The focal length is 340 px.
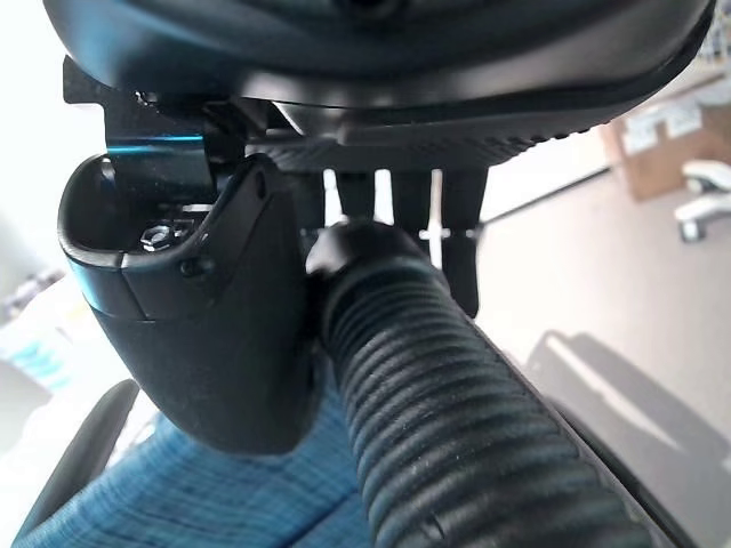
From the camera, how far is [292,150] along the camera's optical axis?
8.2cm

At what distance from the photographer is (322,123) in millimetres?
63

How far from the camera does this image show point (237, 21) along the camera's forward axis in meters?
0.044

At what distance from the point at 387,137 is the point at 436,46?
1.9cm

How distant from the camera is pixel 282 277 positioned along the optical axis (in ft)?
0.232

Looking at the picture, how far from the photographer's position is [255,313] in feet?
0.214

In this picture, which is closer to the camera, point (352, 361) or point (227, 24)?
point (227, 24)

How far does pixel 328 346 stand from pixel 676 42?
8.0 centimetres

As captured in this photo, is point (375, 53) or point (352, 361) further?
point (352, 361)

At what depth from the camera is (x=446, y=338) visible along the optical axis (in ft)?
0.216

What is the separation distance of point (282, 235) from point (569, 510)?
6.4cm

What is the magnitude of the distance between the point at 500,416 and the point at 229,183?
0.196ft

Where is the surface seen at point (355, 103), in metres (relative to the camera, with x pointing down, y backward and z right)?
(-0.030, -0.057, -0.002)

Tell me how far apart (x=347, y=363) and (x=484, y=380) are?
0.087 feet

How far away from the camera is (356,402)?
2.56 inches

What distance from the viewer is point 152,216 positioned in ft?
0.198

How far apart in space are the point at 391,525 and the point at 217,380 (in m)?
0.040

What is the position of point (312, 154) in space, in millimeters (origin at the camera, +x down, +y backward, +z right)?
(-32, -84, -13)

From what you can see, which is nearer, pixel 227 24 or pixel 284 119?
pixel 227 24

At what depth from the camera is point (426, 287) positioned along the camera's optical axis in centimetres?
7.8

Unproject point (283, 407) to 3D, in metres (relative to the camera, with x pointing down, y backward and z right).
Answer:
(0.028, -0.078, -0.018)
